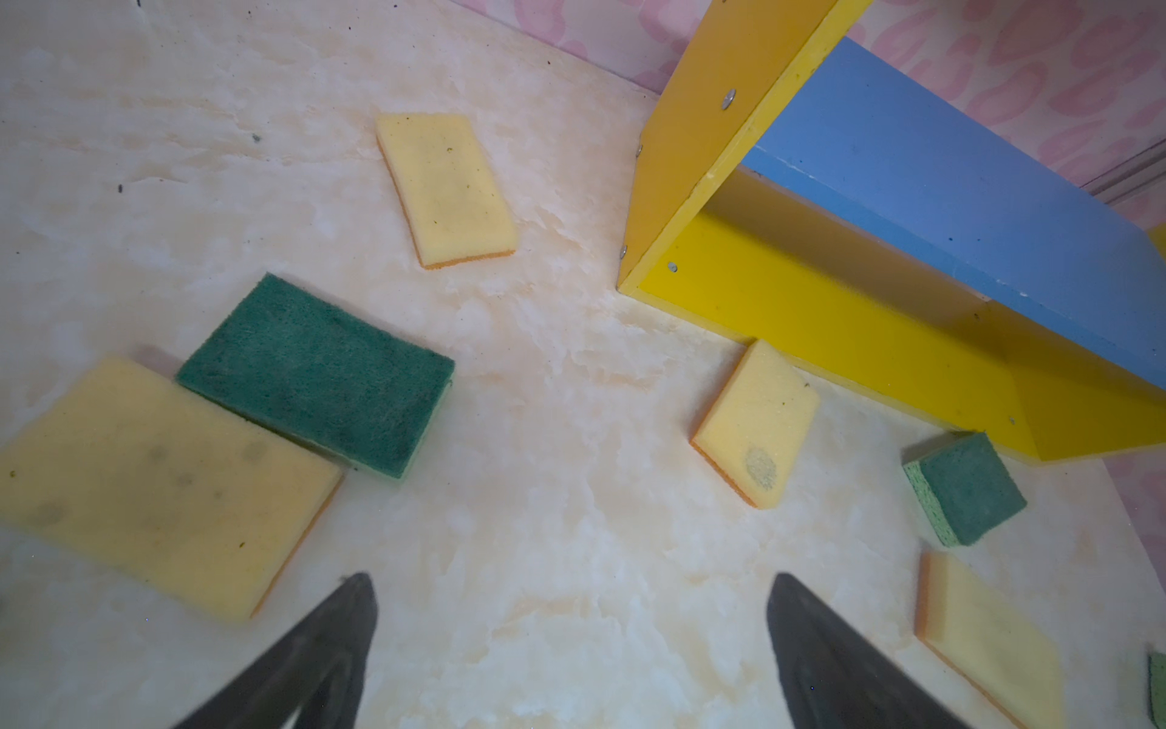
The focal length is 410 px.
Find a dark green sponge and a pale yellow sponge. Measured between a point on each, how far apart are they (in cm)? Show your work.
Dark green sponge: at (346, 388), depth ≈ 22.0 cm
Pale yellow sponge: at (139, 474), depth ≈ 17.8 cm
Difference across the image ≈ 7.5 cm
Depth difference = 22.0 - 17.8 = 4.2 cm
Total distance = √(difference across the image² + depth difference²) = √(7.5² + 4.2²) = 8.6 cm
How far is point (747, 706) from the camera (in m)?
0.248
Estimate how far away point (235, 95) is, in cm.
28.7
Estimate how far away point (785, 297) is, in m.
0.390
